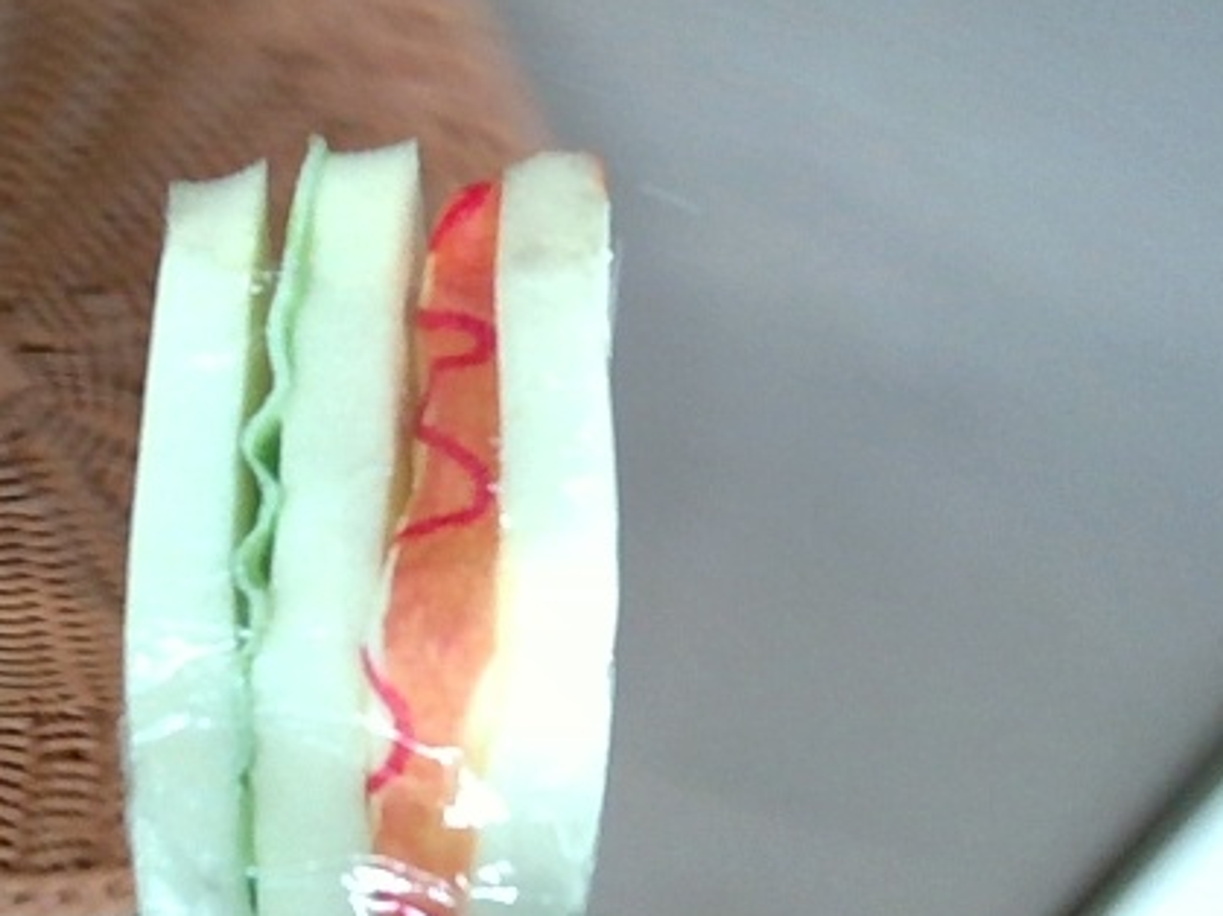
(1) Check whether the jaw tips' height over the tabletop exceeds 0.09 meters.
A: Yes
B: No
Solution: A
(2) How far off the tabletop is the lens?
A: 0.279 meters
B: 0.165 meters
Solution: A
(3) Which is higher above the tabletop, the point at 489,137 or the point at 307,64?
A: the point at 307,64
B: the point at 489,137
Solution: B
